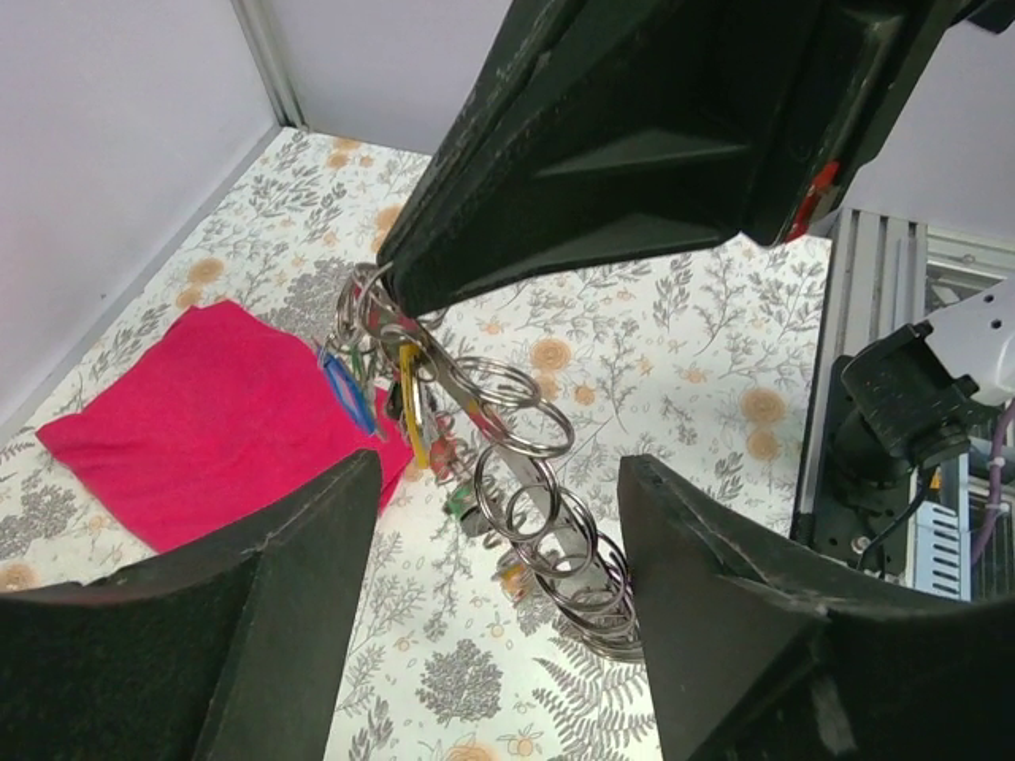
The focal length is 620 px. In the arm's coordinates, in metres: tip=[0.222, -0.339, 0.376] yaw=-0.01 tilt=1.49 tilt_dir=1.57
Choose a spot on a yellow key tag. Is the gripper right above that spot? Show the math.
Yellow key tag: at (406, 355)
Where the gripper would land: (521, 700)
Error right in the image ≈ -0.019 m
Error up in the image ≈ 0.017 m
Image right, in the arm's axes = (cos(yaw), sin(yaw)) = (cos(-0.01), sin(-0.01)) = (1.000, -0.010)
Image up, in the arm's axes = (-sin(yaw), cos(yaw)) = (0.010, 1.000)
Move = error right · image right + error up · image up = -0.019 · (1.000, -0.010) + 0.017 · (0.010, 1.000) = (-0.019, 0.017) m
Target = tip + move = (0.222, -0.339) + (-0.019, 0.017) = (0.203, -0.322) m
Distance to move = √((-0.019)² + 0.017²) = 0.025 m
Lined up (within 0.02 m)? 0.025 ≥ 0.02, so no
